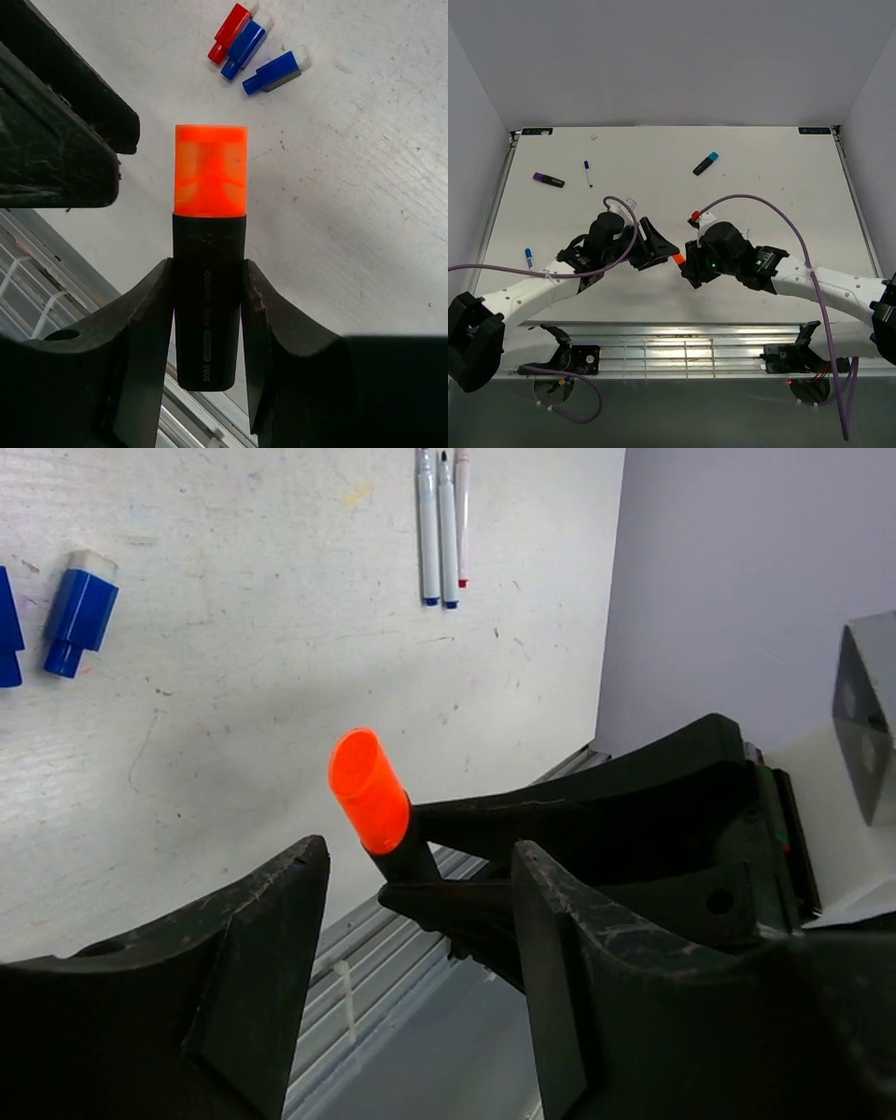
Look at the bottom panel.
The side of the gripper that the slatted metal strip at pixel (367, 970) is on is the left.
